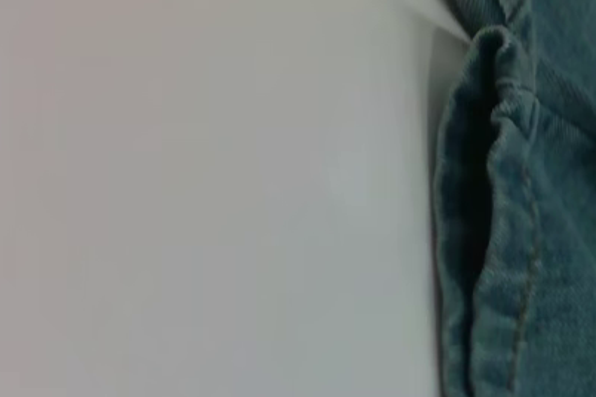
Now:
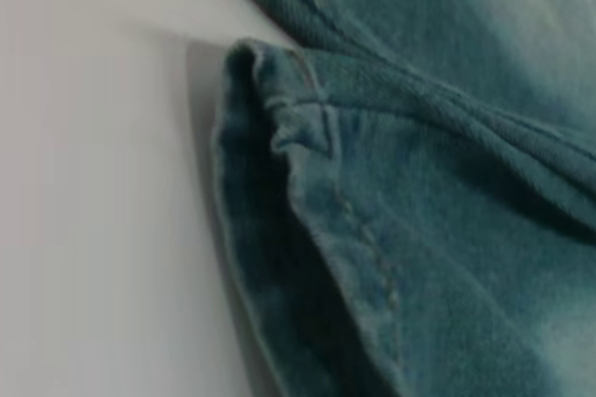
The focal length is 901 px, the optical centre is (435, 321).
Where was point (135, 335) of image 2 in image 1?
[384, 260]
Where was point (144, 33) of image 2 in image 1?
[409, 39]
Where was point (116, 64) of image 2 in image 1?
[390, 57]
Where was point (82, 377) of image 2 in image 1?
[350, 279]
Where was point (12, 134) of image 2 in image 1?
[326, 92]
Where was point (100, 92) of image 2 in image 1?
[379, 75]
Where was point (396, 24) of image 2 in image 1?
[575, 69]
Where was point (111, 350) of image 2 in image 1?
[369, 266]
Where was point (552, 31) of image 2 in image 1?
out of view
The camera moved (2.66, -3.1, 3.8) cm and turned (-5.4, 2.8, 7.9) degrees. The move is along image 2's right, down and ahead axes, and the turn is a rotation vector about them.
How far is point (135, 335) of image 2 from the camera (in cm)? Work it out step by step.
Match in image 1: (384, 260)
Lens distortion: small
With the camera's turn undone = (384, 260) rotated by (5.4, -2.8, -7.9) degrees = (325, 185)
Disparity in x = 325 − 135 = 190 px
Pixels from centre = 325 − 435 = -110 px
Depth = (focal length × move right − pixels from centre × move ahead) / disparity = (901 × 2.66 − (-110) × 3.8) / 190 = (2396.66 − (-418)) / 190 = 2814.66 / 190 = 14.8 cm
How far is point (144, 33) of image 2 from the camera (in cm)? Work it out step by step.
Match in image 1: (409, 39)
Lens distortion: small
With the camera's turn undone = (409, 39) rotated by (5.4, -2.8, -7.9) degrees = (317, -49)
Disparity in x = 317 − 144 = 173 px
Pixels from centre = 317 − 435 = -118 px
Depth = (focal length × move right − pixels from centre × move ahead) / disparity = (901 × 2.66 − (-118) × 3.8) / 173 = (2396.66 − (-448.4)) / 173 = 2845.06 / 173 = 16.4 cm
